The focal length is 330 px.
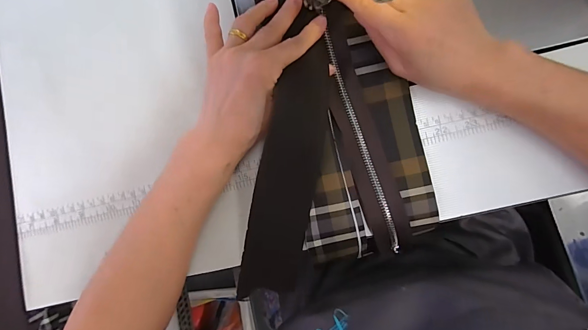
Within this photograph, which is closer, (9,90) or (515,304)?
(515,304)

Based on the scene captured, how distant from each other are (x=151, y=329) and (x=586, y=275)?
0.605 m

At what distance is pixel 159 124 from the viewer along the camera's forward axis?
304 mm

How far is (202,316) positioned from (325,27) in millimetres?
848

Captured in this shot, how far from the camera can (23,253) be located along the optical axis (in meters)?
0.314

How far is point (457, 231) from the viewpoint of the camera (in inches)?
16.20

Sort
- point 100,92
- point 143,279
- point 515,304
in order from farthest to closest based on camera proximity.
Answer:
point 100,92 > point 143,279 > point 515,304

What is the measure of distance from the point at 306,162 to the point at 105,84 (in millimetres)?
203

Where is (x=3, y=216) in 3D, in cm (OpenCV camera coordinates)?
(-26.7, 4.7, 31.3)

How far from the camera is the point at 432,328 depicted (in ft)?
0.644

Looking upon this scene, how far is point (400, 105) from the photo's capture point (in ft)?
0.913

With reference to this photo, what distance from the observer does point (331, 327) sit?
0.231 metres

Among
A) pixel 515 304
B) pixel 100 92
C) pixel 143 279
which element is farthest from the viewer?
pixel 100 92

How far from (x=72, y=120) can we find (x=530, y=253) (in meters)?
0.544

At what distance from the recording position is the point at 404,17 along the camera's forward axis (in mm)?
220

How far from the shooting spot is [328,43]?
282 mm

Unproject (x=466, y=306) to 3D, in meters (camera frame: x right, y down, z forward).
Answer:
(0.110, 0.090, 0.204)

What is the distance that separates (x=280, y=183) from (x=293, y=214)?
1.19 inches

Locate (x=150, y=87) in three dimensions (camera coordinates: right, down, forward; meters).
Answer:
(-0.131, -0.071, 0.304)

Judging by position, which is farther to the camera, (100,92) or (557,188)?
(100,92)

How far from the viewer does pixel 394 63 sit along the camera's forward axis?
255 mm

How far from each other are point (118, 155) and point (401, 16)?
0.269m

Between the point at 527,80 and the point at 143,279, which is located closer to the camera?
the point at 527,80
